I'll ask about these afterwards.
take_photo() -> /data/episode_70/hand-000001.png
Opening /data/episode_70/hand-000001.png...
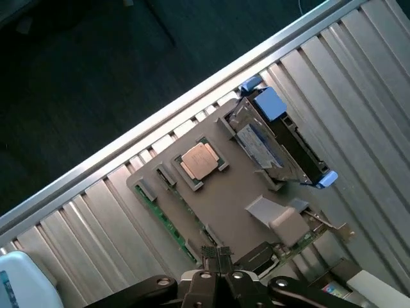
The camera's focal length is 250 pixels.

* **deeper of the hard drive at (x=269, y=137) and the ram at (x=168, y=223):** ram
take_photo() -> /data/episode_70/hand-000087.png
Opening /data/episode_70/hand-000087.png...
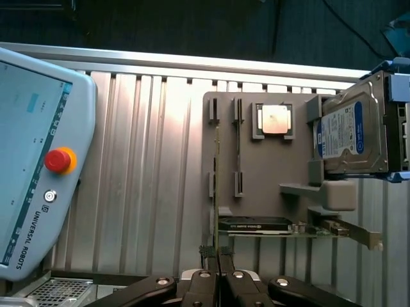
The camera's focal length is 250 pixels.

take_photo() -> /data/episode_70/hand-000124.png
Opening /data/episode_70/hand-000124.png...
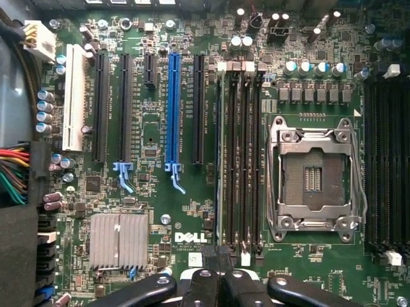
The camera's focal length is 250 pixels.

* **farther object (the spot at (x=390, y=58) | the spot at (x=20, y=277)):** spot at (x=390, y=58)
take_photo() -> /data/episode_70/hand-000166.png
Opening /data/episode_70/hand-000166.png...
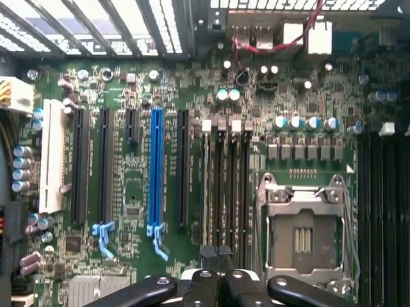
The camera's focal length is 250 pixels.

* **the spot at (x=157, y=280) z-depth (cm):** 8.7
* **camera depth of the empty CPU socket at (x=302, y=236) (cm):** 19.8
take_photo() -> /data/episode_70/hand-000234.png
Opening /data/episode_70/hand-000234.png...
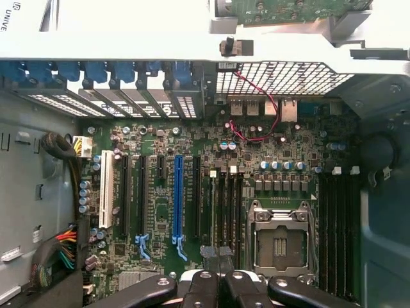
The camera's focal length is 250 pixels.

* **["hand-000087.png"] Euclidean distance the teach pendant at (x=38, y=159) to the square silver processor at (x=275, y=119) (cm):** 34.1
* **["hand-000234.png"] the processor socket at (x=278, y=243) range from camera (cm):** 28.5
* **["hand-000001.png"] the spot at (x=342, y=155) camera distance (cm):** 39.2
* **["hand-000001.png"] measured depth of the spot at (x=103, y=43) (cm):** 126.4
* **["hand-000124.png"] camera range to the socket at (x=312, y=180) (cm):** 20.9
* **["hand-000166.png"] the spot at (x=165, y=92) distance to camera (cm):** 20.6
